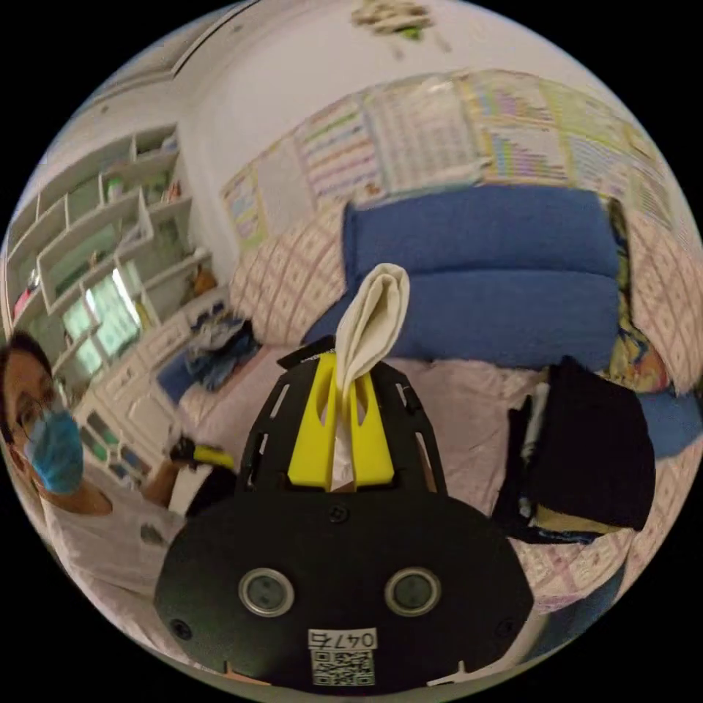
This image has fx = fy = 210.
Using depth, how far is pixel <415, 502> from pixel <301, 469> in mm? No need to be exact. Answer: 37
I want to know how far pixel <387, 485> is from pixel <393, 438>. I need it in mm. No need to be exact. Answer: 18
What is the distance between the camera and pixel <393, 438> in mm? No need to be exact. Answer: 73
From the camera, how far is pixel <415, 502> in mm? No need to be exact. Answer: 48
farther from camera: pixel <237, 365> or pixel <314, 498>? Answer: pixel <237, 365>
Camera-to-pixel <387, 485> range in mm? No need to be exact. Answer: 60
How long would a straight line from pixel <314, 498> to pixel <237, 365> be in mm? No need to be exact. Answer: 1152
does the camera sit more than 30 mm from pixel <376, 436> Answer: yes
